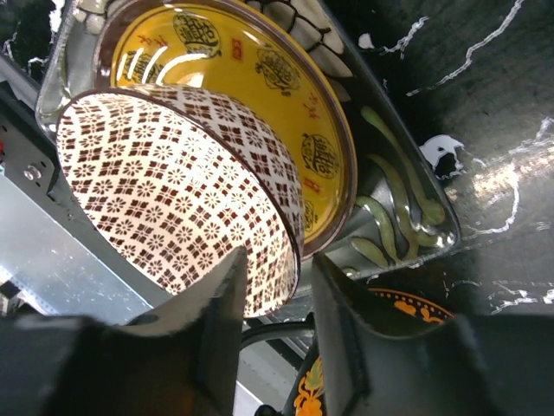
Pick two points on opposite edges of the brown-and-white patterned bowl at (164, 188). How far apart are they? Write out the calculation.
Physical span ≈ 10.7 cm
Edge pixels: (74, 99), (280, 305)
Span in pixels = sqrt((280 - 74)^2 + (305 - 99)^2) = 291 px
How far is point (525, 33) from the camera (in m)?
0.114
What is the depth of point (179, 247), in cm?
18.1
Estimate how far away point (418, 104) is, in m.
0.142
